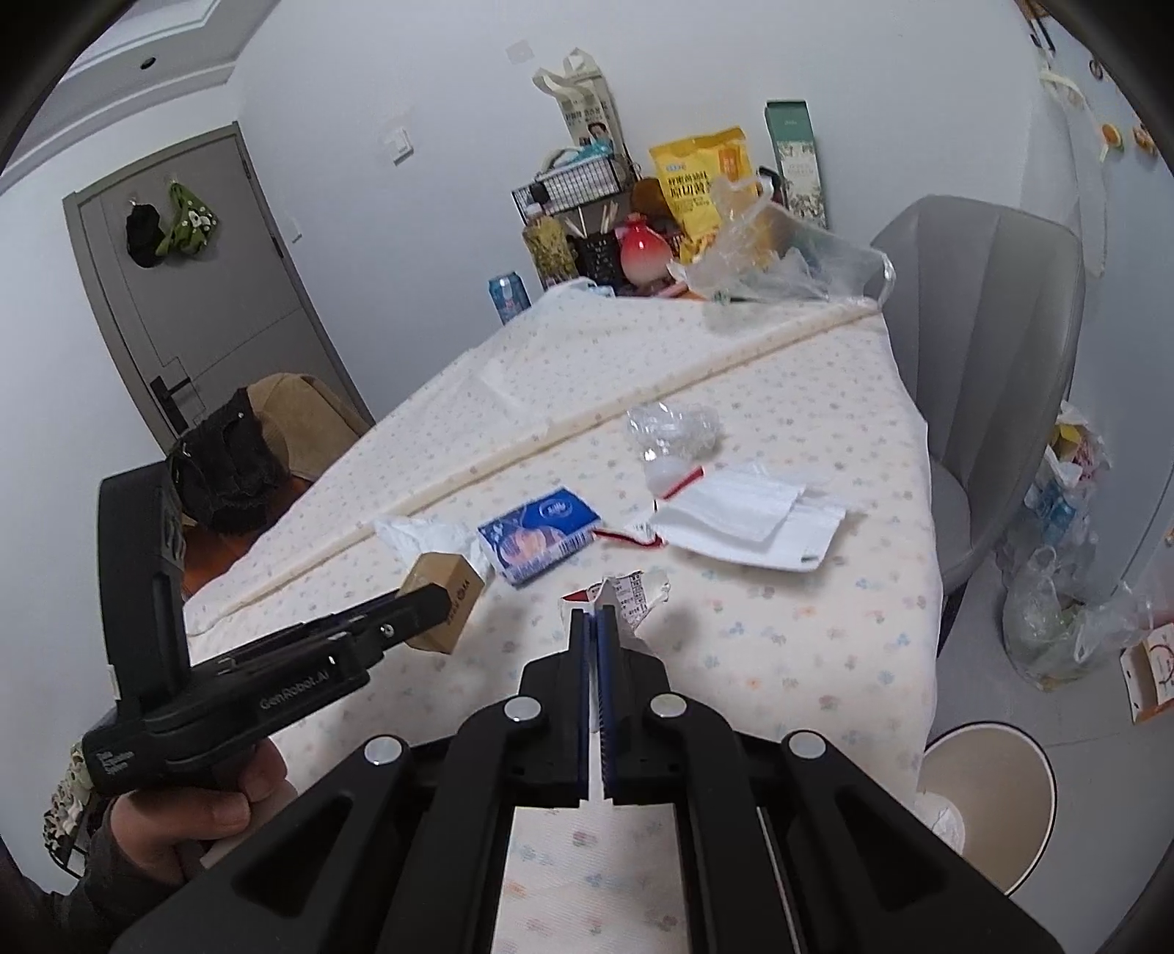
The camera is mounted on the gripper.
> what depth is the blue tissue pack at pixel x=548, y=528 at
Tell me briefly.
Around 30 cm.
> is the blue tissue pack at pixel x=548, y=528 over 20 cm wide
No.
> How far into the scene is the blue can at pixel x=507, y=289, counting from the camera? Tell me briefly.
Estimated at 77 cm.
